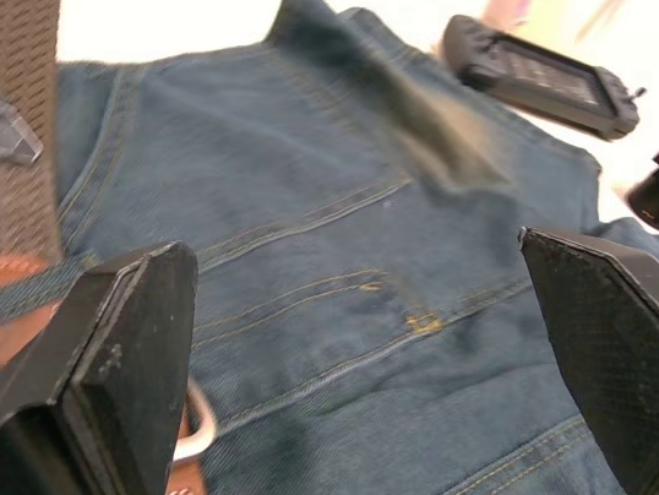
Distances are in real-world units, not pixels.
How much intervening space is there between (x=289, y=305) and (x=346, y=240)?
57 mm

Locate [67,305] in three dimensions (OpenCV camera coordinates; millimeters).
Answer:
(-37, 8, 66)

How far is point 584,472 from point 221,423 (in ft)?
0.500

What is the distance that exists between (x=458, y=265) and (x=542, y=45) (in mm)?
369

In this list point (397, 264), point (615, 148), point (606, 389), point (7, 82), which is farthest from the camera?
point (615, 148)

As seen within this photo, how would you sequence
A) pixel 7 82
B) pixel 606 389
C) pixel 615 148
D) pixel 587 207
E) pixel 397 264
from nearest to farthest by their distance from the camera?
pixel 606 389 < pixel 7 82 < pixel 397 264 < pixel 587 207 < pixel 615 148

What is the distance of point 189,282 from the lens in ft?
0.319

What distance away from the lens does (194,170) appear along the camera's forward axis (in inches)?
9.96

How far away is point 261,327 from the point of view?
202 mm

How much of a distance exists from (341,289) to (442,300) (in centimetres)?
5.5

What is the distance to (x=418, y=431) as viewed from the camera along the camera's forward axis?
0.192m

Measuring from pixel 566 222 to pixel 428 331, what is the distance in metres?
0.161

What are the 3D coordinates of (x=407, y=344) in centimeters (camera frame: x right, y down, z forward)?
(3.5, 4.4, 22.2)

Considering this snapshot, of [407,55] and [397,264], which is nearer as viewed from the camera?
[397,264]

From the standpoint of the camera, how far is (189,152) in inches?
10.26

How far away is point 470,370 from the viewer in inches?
8.63

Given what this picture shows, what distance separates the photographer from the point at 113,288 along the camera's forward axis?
69 millimetres

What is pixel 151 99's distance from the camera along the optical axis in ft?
0.906

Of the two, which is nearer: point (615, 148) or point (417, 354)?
point (417, 354)

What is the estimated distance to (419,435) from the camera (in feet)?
0.628

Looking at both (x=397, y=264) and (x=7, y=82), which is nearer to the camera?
(x=7, y=82)

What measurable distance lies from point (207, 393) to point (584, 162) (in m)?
0.373

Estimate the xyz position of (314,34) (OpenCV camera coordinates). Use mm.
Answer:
(-11, -159, 356)
